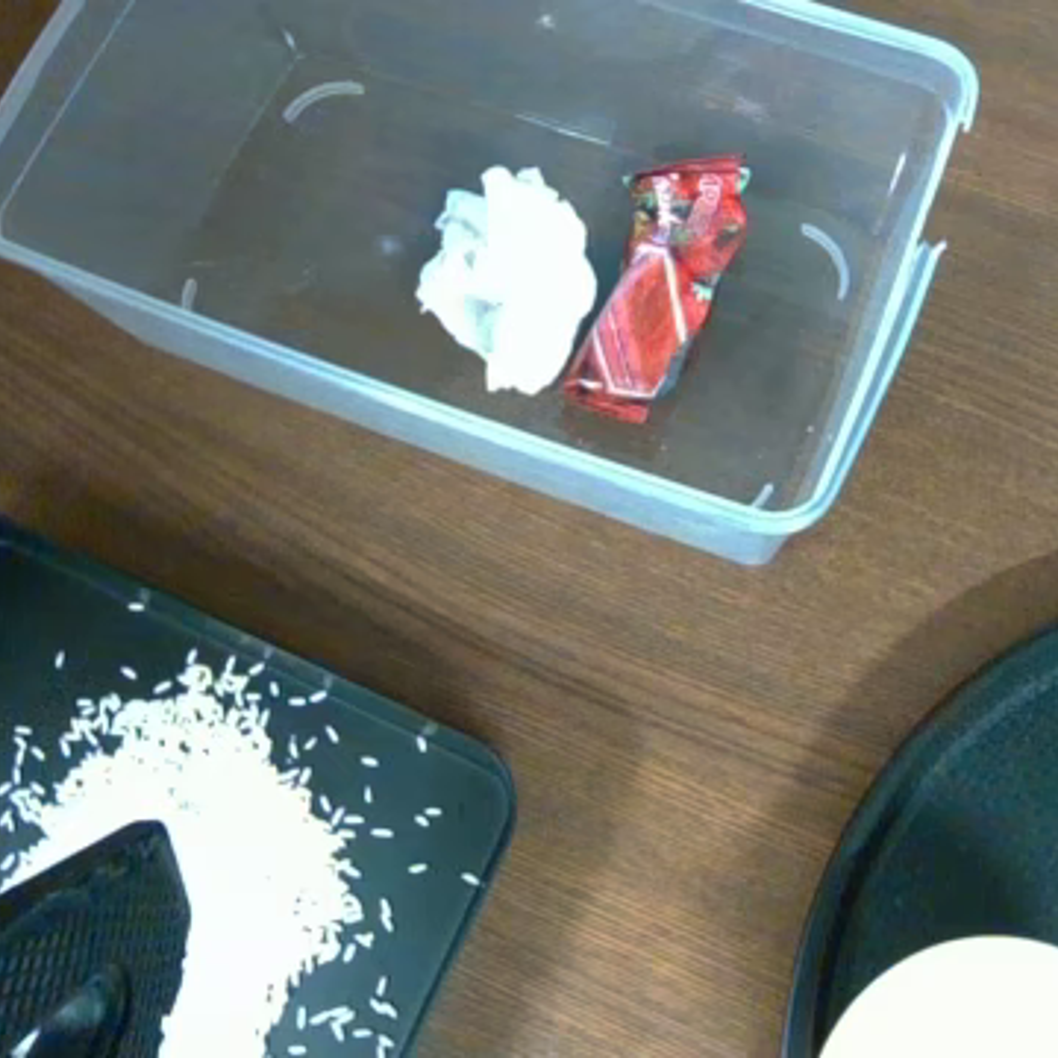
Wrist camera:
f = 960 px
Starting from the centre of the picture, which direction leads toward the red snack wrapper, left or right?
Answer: right
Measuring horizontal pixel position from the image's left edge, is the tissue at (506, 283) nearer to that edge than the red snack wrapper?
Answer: yes
